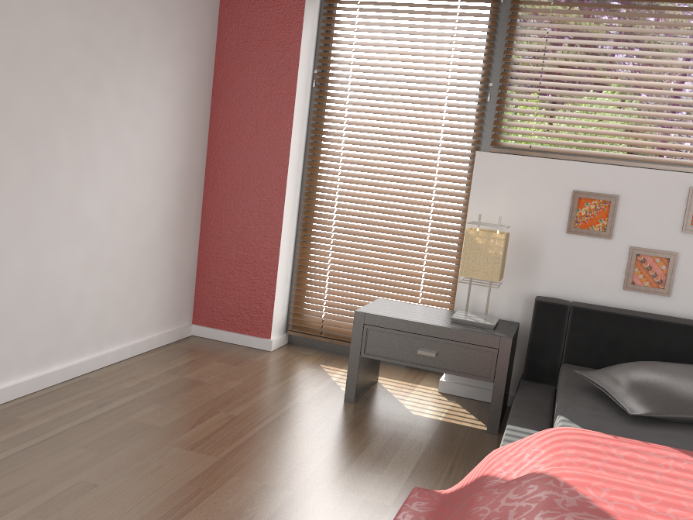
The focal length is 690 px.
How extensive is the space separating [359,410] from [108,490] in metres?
1.23

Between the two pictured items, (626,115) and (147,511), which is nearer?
(147,511)

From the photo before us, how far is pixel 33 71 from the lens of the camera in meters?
2.58

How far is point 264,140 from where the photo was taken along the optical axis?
3731 mm

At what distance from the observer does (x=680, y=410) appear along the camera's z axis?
7.62ft

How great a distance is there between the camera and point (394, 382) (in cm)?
350

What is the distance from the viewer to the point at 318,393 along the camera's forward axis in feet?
10.5

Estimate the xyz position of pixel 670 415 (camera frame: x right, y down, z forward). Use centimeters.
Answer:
(110, 53, 231)

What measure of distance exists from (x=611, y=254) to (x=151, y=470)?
2.17 metres

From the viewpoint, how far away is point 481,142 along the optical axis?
357 cm

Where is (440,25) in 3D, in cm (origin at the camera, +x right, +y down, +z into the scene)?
(50, -123, 362)

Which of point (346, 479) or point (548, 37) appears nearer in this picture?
point (346, 479)

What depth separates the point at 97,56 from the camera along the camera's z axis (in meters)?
2.89

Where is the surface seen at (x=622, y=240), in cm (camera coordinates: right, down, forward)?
(125, -9, 311)

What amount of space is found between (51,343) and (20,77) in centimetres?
108

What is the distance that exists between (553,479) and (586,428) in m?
0.58

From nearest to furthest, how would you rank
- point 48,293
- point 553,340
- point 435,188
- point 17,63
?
point 17,63 → point 48,293 → point 553,340 → point 435,188

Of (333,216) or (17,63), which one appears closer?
(17,63)

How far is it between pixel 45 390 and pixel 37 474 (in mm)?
770

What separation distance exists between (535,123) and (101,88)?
2.09 metres

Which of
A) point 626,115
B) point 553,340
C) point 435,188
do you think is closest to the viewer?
point 553,340

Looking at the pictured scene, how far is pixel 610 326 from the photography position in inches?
117

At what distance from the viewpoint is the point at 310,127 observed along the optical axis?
3.82 m
